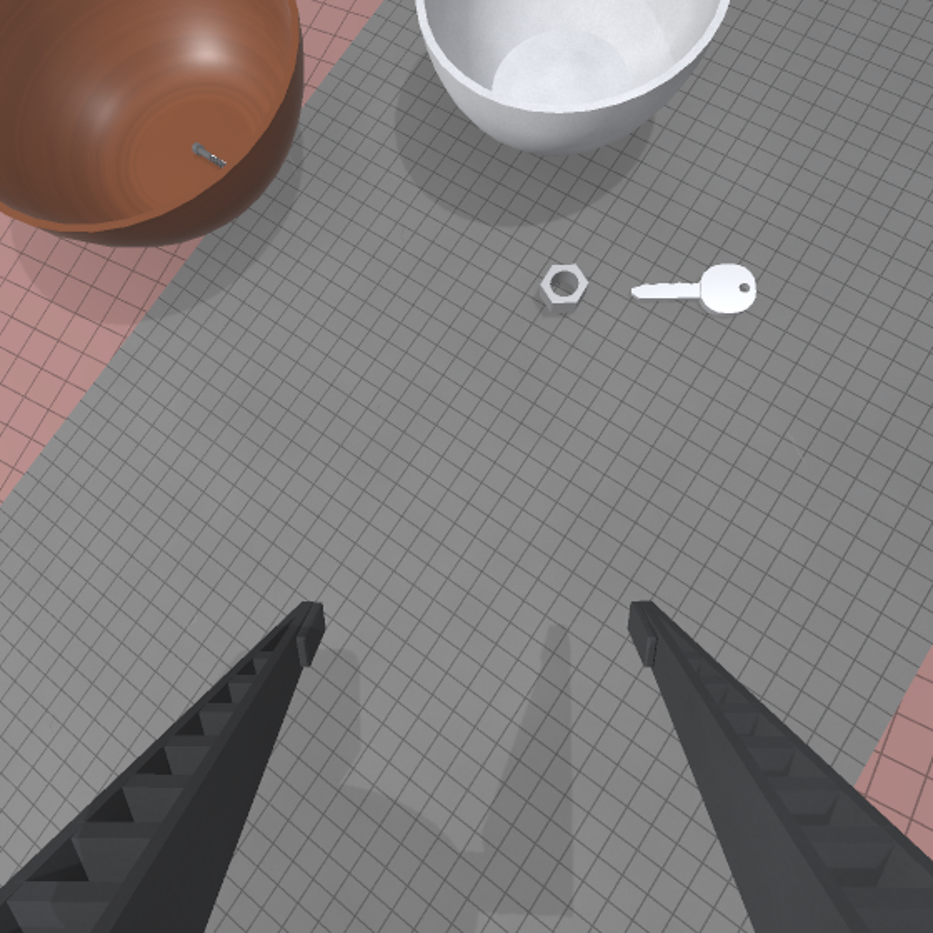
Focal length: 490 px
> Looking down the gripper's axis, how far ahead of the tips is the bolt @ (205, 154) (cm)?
Approximately 14.3 centimetres.
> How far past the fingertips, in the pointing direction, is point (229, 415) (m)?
0.089 metres ahead.
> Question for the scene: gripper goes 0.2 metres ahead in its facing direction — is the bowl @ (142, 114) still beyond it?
No.
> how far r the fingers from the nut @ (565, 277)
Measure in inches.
Something like 5.4 inches.
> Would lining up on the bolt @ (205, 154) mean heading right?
No.
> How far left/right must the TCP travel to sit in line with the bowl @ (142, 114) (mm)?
157 millimetres to the left or so.
